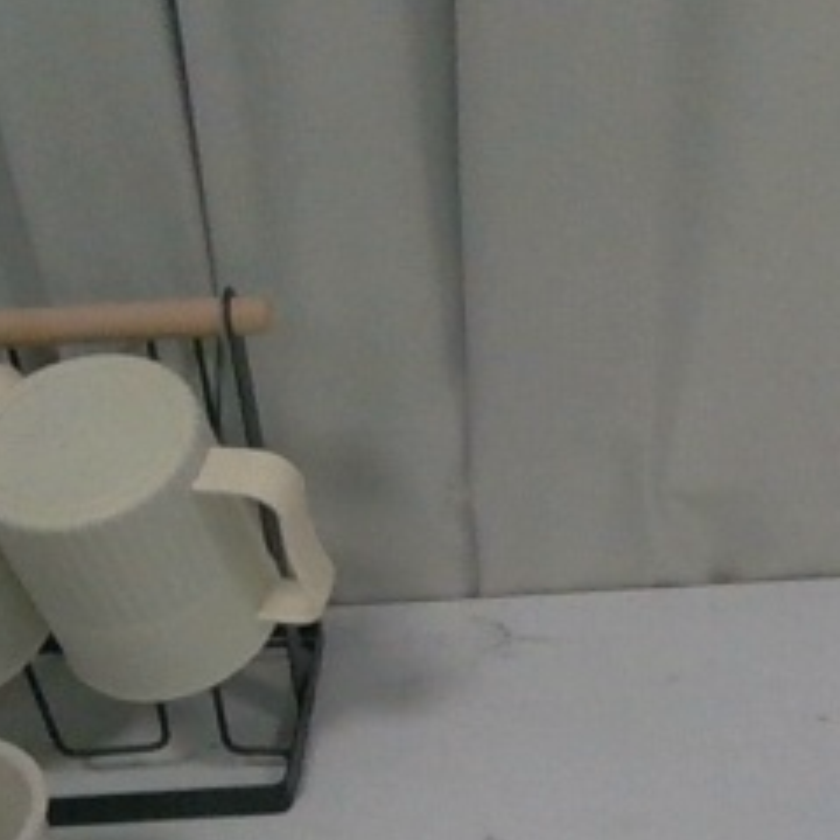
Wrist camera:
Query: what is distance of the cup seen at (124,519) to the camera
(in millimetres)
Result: 415 millimeters
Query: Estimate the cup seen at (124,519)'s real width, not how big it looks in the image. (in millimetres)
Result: 83 millimeters
